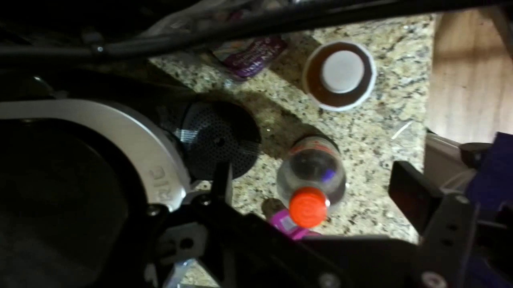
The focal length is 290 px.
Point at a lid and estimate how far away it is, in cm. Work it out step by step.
Pixel: (307, 205)
Edge pixels: (308, 187), (308, 228)
Apparent size = 228 − 187 = 41 px
Actual size ≈ 3.2 cm
Depth = focal length × actual size ÷ apparent size = 290 × 3.2 ÷ 41 = 22.6 cm
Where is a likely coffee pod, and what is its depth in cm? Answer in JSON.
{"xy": [339, 72], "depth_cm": 22.4}
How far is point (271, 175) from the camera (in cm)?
47.1
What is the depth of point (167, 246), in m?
0.11
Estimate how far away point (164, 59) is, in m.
0.48
